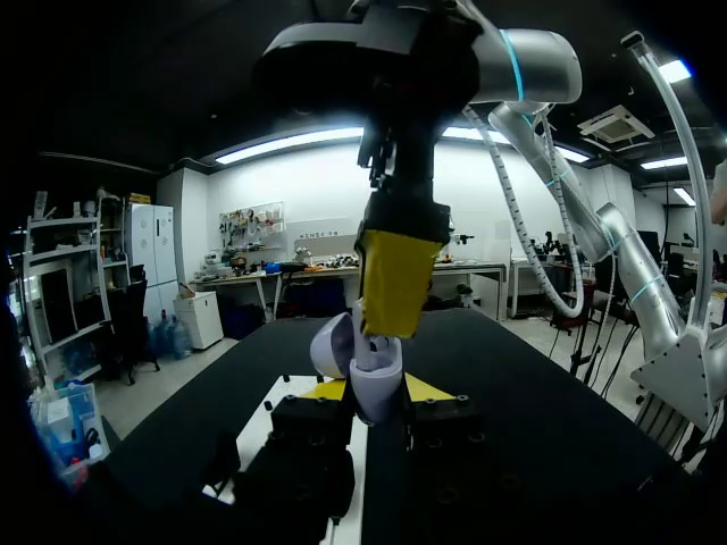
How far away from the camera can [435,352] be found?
0.47 m

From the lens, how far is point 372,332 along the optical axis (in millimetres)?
86

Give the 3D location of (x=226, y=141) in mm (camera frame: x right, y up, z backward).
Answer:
(-2212, 2082, -2451)

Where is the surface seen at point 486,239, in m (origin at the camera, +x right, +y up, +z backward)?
(1.455, 0.642, -3.017)

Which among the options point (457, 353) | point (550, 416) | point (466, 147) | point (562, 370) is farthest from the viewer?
point (466, 147)

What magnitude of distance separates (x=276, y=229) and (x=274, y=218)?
17.1 centimetres

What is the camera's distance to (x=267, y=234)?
308.1cm

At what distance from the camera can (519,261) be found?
261.8cm

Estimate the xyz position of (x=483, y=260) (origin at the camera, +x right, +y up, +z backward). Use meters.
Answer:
(1.295, 0.319, -2.817)

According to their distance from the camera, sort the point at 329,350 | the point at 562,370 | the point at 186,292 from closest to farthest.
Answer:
the point at 329,350 → the point at 562,370 → the point at 186,292

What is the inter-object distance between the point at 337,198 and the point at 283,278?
1.31 m

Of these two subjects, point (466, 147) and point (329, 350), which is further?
point (466, 147)

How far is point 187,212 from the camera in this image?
8.563 feet

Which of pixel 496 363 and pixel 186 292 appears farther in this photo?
pixel 186 292

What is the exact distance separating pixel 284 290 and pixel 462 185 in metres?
2.77

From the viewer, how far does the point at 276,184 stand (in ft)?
9.99

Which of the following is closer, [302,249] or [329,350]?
[329,350]

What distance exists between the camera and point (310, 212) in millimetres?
3094

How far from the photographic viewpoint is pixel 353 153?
3012mm

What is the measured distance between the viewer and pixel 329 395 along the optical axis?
92mm

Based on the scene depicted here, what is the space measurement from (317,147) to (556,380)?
12.017 ft

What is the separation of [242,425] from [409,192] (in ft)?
1.13

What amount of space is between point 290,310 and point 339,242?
108.7cm
